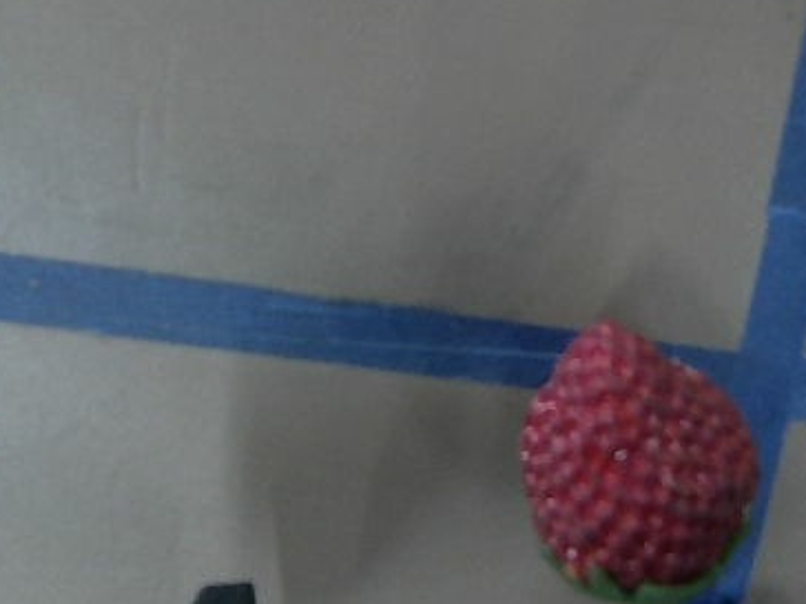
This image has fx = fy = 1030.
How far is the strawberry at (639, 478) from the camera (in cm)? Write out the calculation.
Physical size ≈ 3.1 cm
Edges: (529, 411), (739, 539)
Size in the image = √((739 - 529)² + (539 - 411)²) = 246 px
Distance from the camera = focal length × physical size / size in the image = 1030 × 3.1 / 246 = 13.0 cm
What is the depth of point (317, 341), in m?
0.147
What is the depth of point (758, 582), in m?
0.161
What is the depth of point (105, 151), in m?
0.139
